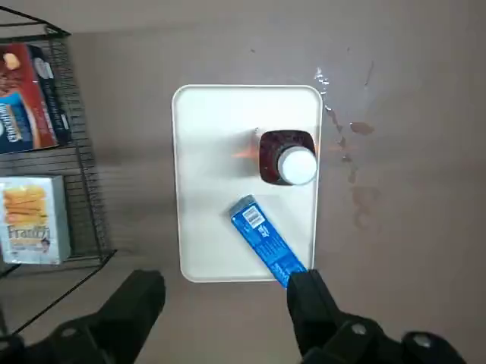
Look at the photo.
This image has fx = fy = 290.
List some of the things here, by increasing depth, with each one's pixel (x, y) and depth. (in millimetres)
1. dark bottle with white cap: [287, 157], 302 mm
2. red and blue box: [32, 117], 451 mm
3. white biscuit box: [34, 224], 500 mm
4. blue box: [246, 215], 505 mm
5. white tray: [214, 126], 529 mm
6. black wire basket: [89, 242], 563 mm

